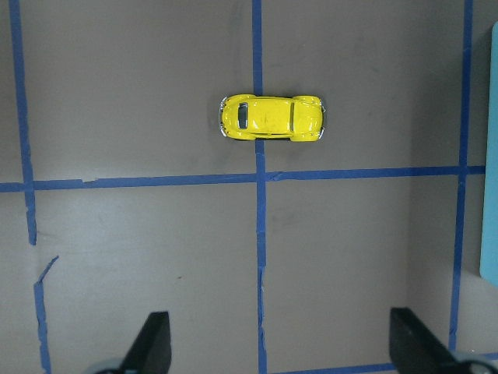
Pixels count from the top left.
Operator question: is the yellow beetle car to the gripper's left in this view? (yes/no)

Yes.

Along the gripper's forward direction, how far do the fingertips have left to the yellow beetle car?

21.2 cm.

